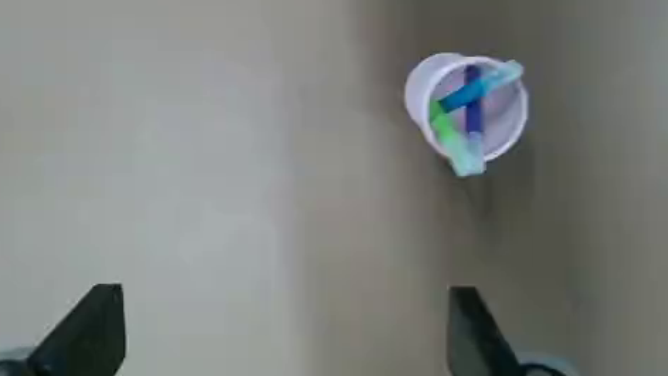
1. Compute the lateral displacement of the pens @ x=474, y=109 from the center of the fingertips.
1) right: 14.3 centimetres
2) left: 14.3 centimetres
1)
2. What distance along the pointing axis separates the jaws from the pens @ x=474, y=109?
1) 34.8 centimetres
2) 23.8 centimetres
1)
